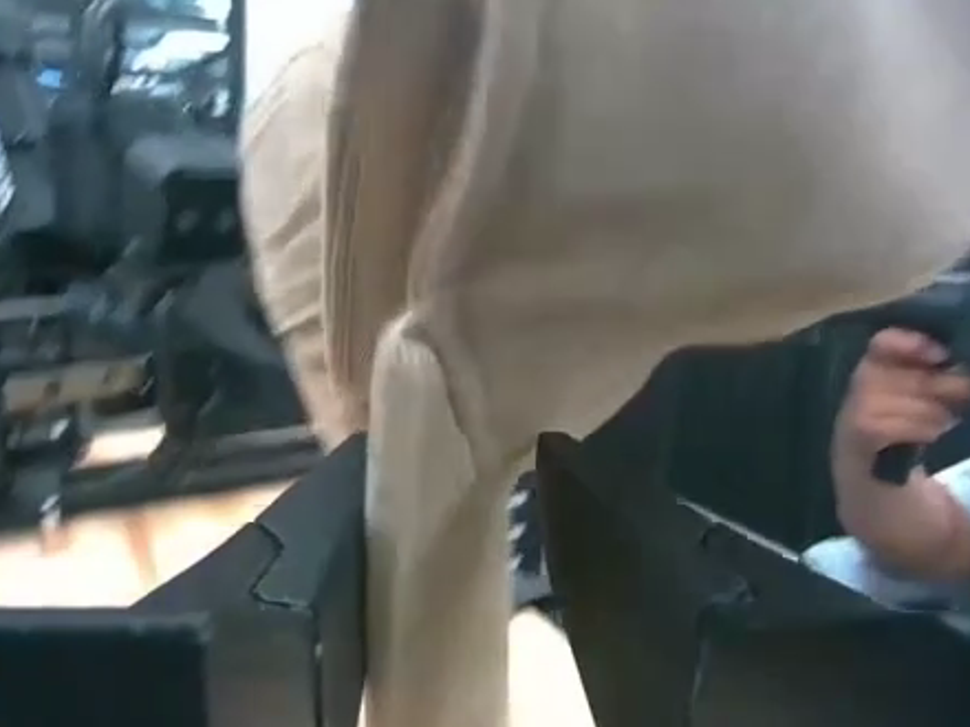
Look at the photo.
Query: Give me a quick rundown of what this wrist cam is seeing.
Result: A large piece of beige fabric hangs down in front of the camera, with part of it between two dark gripper jaws. Someone's hand is visible on the right, and the background on the left is a blurry clutter of dark equipment above a pale floor.
Query: wrist camera: gripper needs up or down to point at the tan cloth seen at <616, 139>?
Result: Up.
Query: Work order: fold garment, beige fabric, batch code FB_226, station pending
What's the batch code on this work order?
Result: FB_226
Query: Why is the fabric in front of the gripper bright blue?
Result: It isn't blue, it's beige.
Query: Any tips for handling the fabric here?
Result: Keep a steady grip and move it slowly so the loose folds don't swing or snag on anything.
